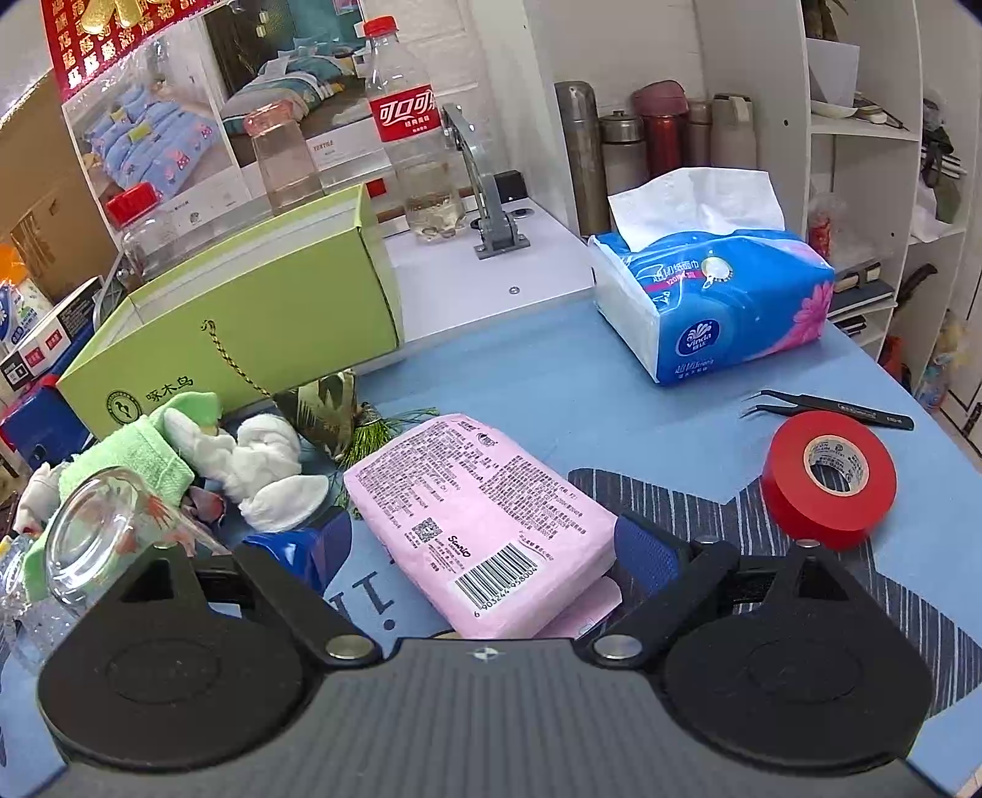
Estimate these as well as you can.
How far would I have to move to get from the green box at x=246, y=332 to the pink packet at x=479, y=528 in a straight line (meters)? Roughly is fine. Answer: 0.21 m
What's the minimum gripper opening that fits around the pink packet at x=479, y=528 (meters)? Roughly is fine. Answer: 0.07 m
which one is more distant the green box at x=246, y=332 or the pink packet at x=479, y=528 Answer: The green box
